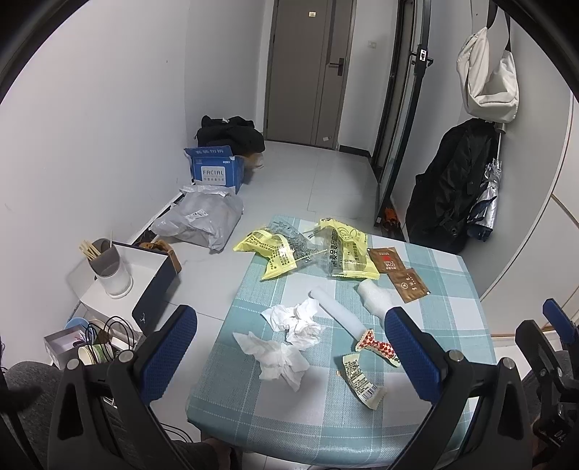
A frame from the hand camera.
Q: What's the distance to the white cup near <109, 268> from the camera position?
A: 0.49m
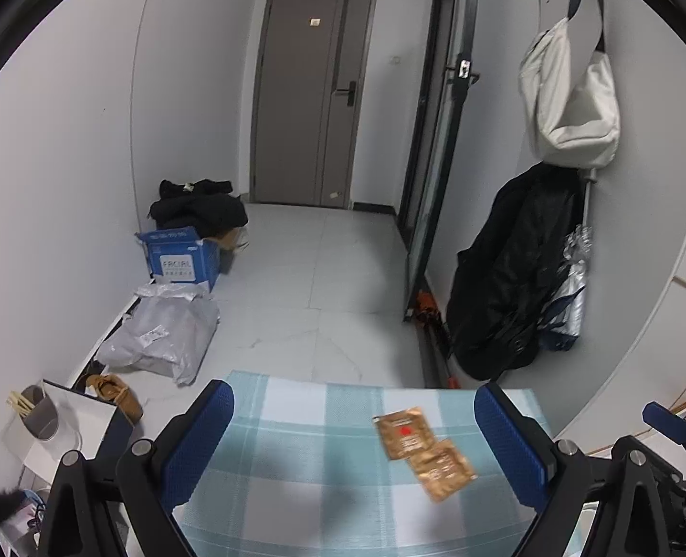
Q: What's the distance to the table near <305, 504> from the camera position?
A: 0.21m
